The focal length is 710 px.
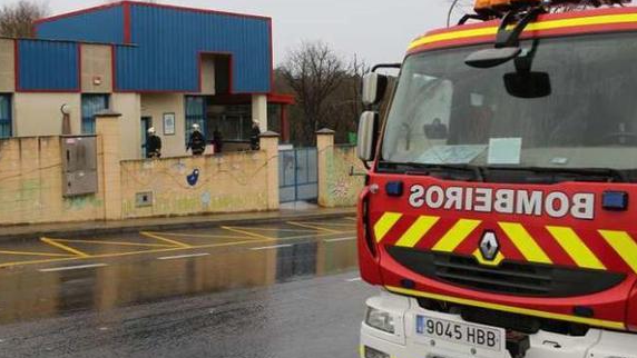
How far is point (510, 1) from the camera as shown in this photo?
448cm

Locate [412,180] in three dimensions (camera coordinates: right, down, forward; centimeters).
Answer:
(58, 1, 437)

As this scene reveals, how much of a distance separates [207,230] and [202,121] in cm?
1364

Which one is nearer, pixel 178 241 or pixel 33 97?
pixel 178 241

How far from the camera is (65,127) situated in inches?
924

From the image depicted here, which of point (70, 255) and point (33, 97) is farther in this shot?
point (33, 97)

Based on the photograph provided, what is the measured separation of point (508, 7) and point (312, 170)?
63.0 ft

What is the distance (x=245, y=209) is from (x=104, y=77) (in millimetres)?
8488

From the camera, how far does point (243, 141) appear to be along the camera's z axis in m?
31.8

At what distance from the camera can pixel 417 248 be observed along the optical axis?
14.3ft

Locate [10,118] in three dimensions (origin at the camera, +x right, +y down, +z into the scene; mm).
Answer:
(-10097, -1997, 23361)

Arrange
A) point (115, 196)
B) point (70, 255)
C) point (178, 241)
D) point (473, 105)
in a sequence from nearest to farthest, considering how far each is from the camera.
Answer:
point (473, 105) → point (70, 255) → point (178, 241) → point (115, 196)

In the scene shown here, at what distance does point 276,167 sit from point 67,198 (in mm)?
6899

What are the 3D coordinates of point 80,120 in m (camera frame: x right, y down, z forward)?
(-8.33, -2.05, 24.93)

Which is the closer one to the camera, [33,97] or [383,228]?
[383,228]

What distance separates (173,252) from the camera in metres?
12.9

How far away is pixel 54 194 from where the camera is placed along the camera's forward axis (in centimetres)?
1616

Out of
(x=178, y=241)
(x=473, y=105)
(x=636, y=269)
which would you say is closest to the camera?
(x=636, y=269)

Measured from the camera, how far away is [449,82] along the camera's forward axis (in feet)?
14.9

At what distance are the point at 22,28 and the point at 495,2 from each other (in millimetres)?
61191

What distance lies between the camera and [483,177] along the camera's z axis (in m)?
4.06

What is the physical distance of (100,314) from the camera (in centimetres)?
782

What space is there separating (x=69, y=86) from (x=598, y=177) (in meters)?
23.1
